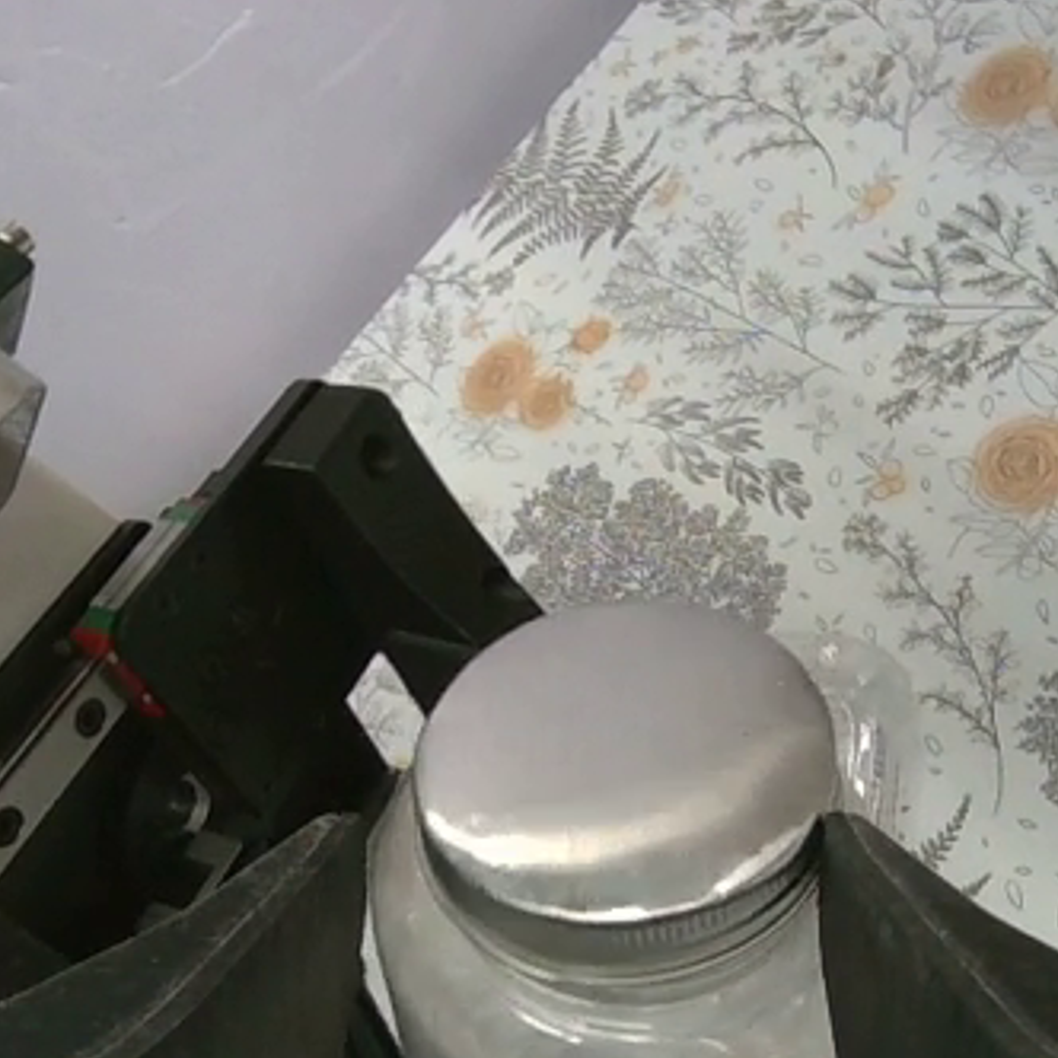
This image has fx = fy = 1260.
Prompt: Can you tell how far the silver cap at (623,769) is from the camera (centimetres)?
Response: 14.9 cm.

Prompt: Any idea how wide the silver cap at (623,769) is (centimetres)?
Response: 5.1 cm.

